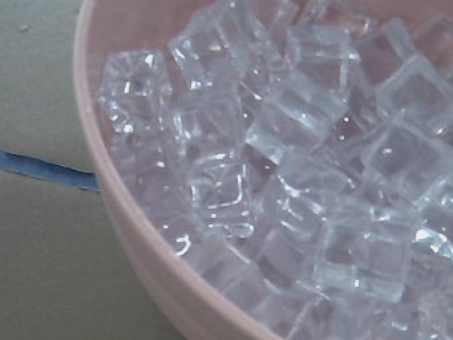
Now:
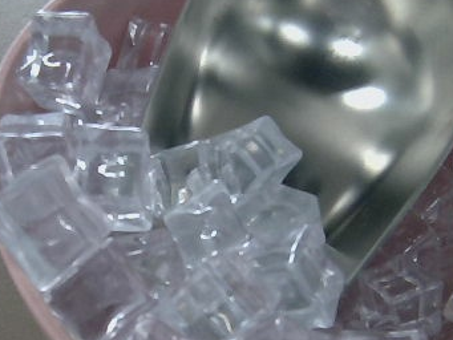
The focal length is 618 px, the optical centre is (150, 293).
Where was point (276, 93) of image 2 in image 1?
moved
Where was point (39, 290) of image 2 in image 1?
moved
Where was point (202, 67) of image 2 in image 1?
moved
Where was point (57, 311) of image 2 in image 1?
moved
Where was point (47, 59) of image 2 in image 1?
moved
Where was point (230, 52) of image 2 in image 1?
moved
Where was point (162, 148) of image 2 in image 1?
moved
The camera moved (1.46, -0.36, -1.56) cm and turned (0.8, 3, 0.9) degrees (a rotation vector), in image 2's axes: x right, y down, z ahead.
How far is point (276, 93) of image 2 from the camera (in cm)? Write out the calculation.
In image 1: it moved, so can't triangulate
Depth ≈ 20.3 cm
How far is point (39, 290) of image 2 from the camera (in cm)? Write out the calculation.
In image 1: it moved, so can't triangulate
Depth ≈ 16.0 cm
